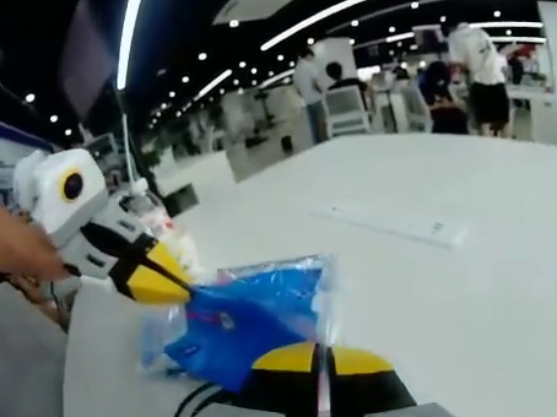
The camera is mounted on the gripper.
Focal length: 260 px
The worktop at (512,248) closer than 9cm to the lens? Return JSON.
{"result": false}
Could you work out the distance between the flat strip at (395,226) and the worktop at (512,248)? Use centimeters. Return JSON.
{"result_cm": 17.4}
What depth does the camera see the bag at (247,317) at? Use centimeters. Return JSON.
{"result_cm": 15.1}
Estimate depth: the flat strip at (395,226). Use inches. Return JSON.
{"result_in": 13.9}
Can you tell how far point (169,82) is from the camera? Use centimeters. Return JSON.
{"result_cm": 481.3}
